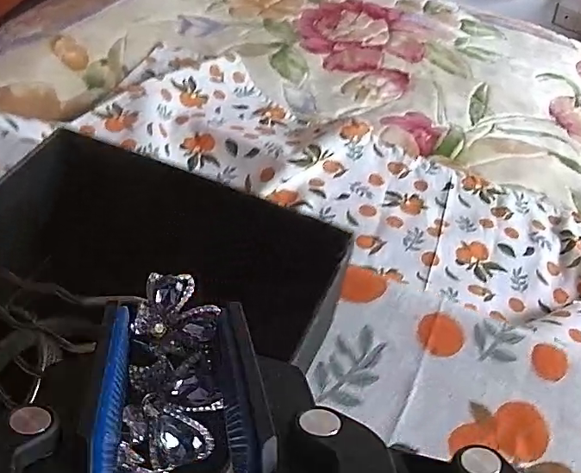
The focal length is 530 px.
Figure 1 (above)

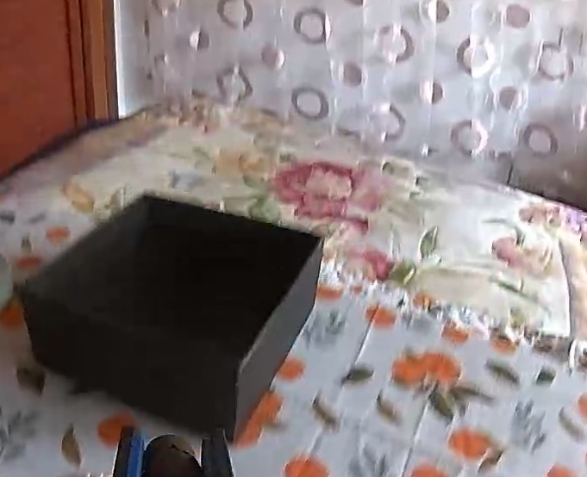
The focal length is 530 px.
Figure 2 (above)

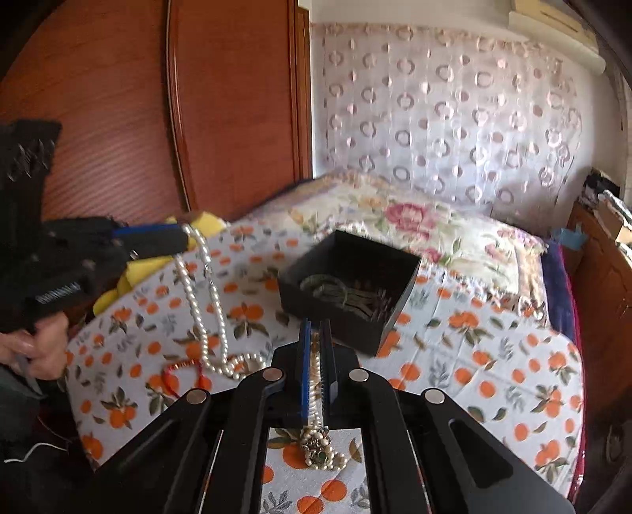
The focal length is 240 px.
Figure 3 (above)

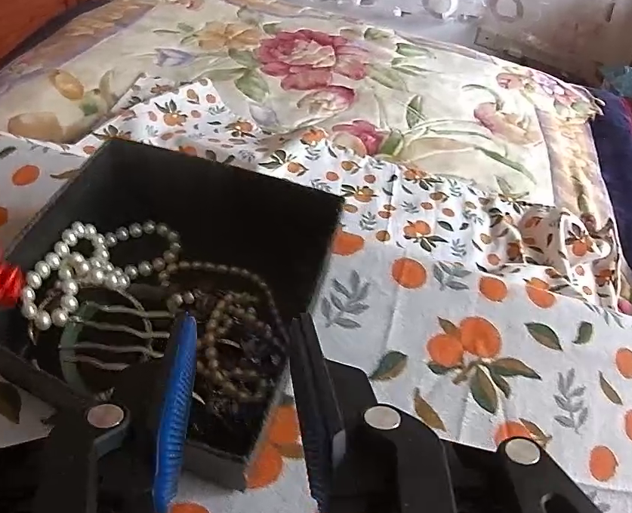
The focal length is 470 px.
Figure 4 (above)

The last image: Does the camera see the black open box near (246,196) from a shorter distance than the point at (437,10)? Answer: Yes
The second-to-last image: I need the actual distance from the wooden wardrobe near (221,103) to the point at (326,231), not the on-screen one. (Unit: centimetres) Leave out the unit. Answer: 69.7
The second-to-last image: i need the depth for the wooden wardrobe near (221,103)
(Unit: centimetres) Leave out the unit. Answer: 78.4
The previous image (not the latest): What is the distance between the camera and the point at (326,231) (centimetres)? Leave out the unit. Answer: 86.1
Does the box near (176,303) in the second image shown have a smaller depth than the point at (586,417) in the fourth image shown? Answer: No
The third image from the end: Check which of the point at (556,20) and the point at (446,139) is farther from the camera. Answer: point at (446,139)
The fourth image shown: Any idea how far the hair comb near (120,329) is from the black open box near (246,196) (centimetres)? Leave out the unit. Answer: 8.6
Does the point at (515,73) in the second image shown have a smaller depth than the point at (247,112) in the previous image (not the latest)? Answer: No
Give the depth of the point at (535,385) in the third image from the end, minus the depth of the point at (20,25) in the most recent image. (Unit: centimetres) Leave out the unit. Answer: -55.4
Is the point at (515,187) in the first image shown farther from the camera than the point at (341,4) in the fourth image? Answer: No
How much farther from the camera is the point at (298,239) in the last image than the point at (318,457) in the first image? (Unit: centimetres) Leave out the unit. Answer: 14.6
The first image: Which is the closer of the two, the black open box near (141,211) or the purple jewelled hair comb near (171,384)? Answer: purple jewelled hair comb
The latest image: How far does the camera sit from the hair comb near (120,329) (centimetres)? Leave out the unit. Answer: 19.2
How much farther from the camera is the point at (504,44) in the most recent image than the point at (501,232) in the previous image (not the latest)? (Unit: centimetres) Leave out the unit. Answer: 80.1
